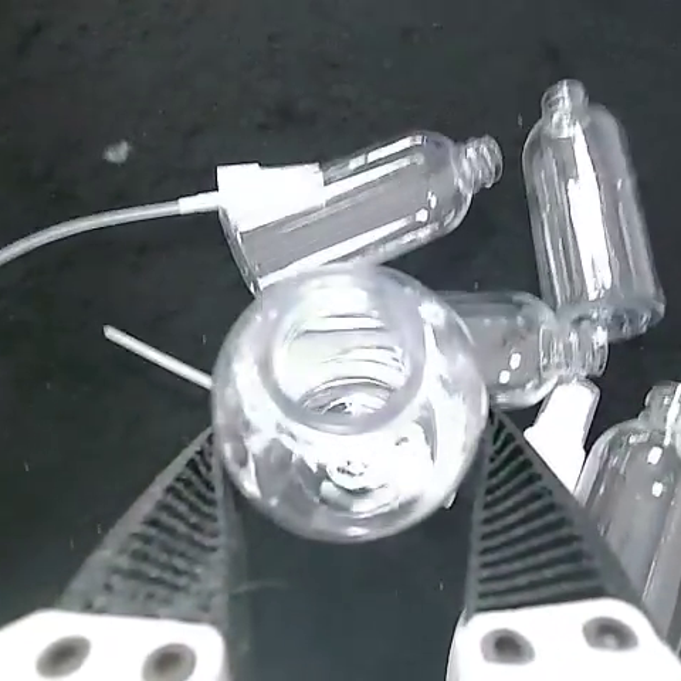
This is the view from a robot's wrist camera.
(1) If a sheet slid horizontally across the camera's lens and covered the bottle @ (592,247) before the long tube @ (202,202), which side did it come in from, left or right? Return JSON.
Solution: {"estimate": "right"}
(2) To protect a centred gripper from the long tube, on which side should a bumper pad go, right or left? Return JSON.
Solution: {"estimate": "left"}
